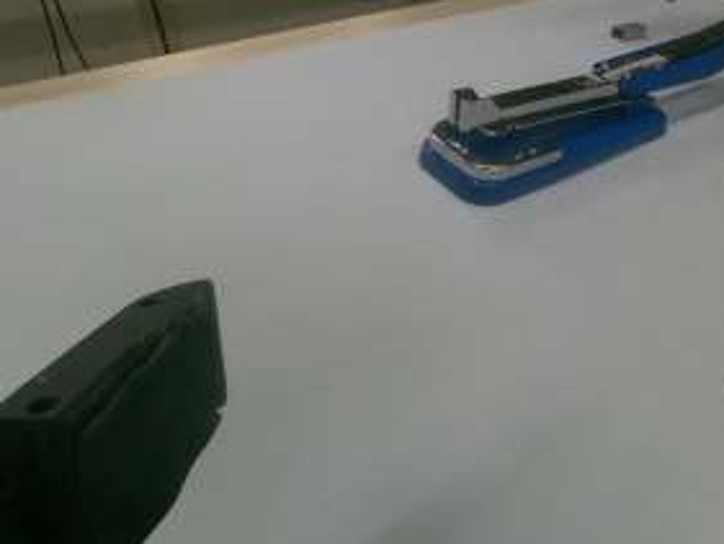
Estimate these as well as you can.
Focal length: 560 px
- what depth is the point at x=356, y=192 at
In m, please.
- Somewhere near 0.258 metres.
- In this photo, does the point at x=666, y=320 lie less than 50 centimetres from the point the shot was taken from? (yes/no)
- Yes
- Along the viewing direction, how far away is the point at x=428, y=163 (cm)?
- The point at x=428, y=163 sits about 26.4 centimetres away.
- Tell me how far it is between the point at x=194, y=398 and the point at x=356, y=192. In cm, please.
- approx 18.4 centimetres
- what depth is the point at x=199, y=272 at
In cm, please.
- I'd say 22.3 centimetres.
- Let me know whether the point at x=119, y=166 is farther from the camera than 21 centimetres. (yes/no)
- Yes
